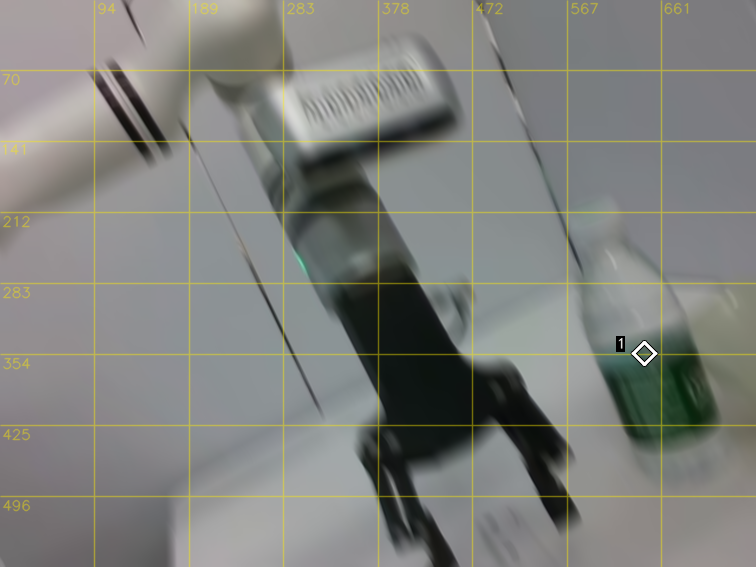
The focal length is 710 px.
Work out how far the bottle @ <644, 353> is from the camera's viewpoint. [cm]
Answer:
about 43 centimeters
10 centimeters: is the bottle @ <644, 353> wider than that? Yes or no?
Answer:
no
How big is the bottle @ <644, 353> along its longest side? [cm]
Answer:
about 18 centimeters
